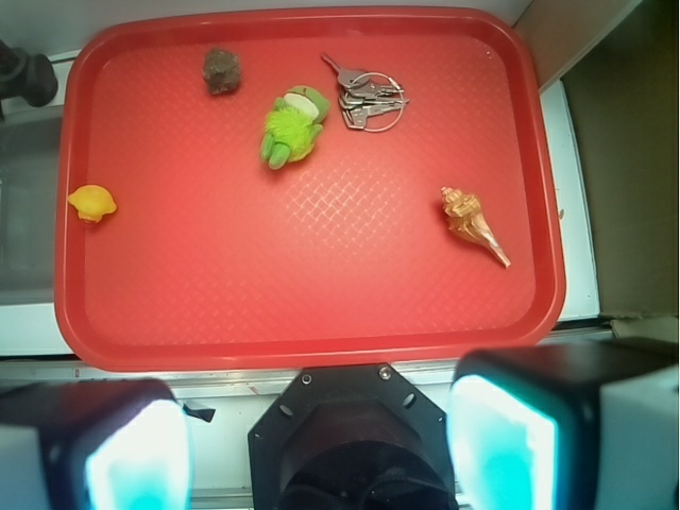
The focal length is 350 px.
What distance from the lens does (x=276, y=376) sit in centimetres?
29.1

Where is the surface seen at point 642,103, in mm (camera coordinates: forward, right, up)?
(244, 250, 122)

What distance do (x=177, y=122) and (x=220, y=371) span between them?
0.22 meters

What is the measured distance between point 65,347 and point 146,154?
0.19 meters

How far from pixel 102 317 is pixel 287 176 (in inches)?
7.79

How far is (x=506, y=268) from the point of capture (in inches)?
11.76

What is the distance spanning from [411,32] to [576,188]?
0.699ft

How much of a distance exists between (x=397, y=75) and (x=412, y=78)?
14 mm

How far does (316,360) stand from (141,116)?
0.26 metres

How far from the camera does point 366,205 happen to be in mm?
301

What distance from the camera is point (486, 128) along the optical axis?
309 millimetres

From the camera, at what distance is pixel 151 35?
30.8 centimetres

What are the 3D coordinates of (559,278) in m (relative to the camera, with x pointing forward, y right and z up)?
(0.285, 0.199, -0.016)

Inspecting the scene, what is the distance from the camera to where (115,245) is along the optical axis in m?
0.30

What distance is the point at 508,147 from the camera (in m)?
0.31

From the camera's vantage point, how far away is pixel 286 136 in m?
0.27

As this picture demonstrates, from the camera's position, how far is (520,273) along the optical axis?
0.30 metres

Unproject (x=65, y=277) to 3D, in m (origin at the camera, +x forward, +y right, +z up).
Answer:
(0.279, -0.214, -0.015)
